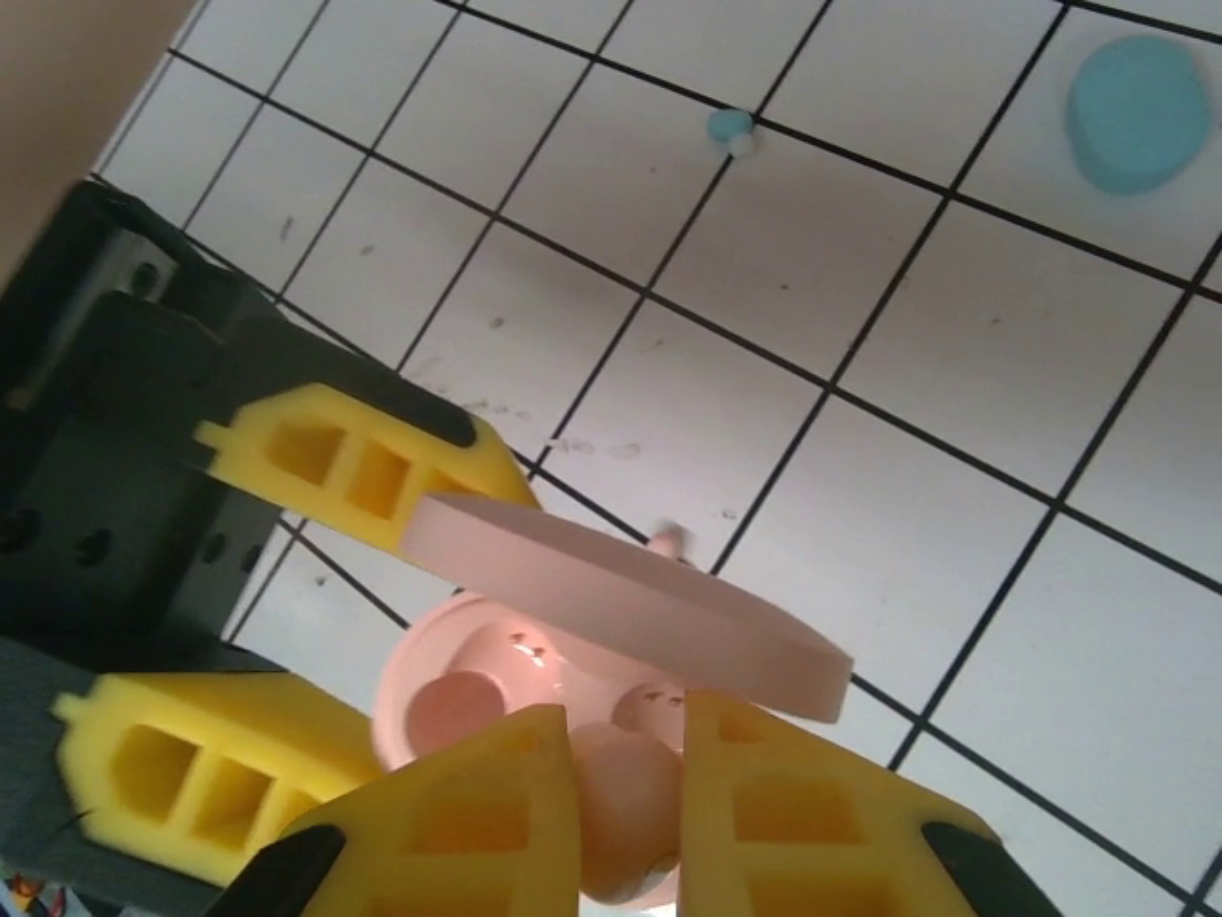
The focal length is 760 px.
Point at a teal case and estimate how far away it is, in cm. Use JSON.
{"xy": [1131, 111], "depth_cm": 28.9}
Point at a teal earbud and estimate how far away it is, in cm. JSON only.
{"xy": [730, 130], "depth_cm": 35.6}
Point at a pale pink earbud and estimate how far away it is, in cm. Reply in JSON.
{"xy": [623, 822], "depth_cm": 7.6}
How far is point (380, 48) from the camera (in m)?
0.452
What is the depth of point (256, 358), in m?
0.111
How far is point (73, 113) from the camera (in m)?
0.534
